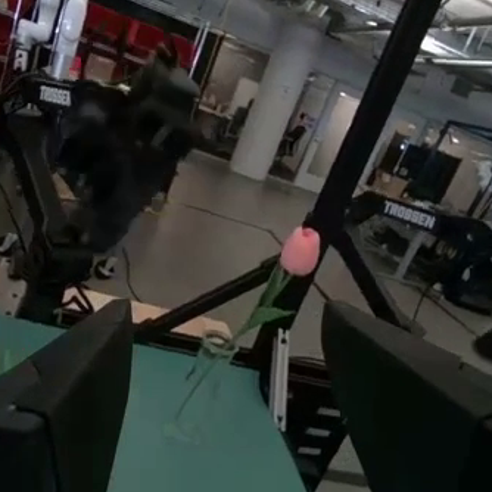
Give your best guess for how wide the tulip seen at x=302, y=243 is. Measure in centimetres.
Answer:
3.5 centimetres.
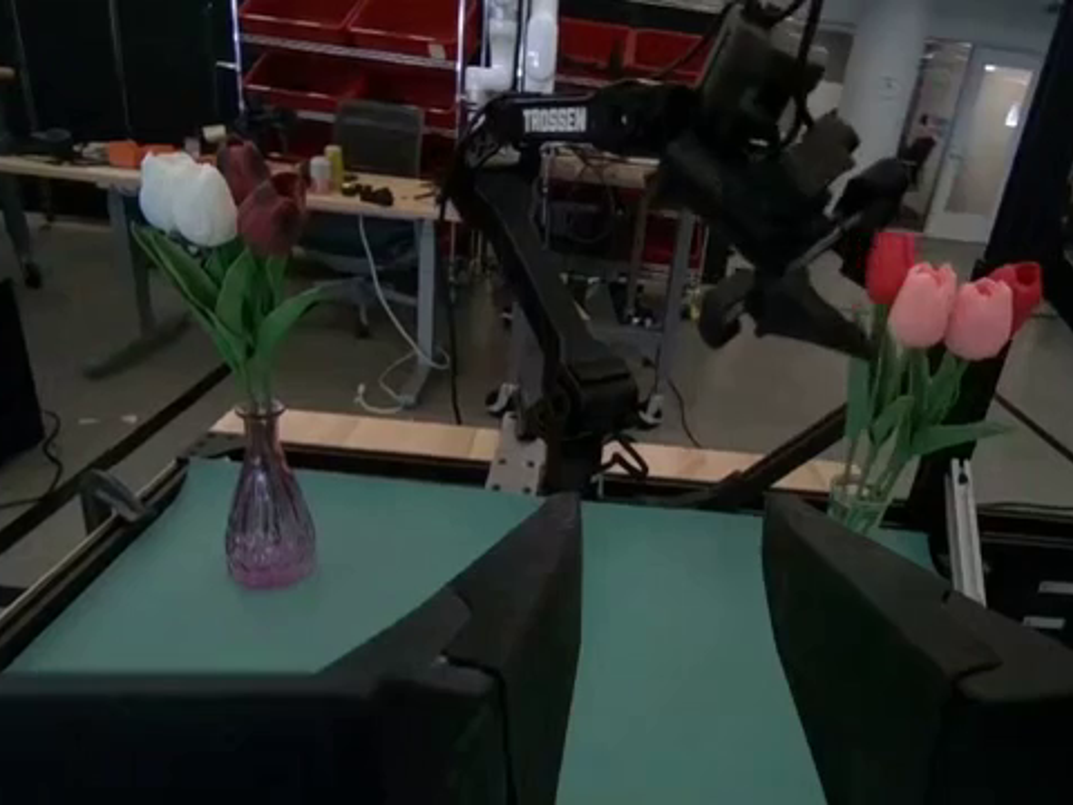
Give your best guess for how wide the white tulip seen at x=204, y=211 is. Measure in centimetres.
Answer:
3.3 centimetres.
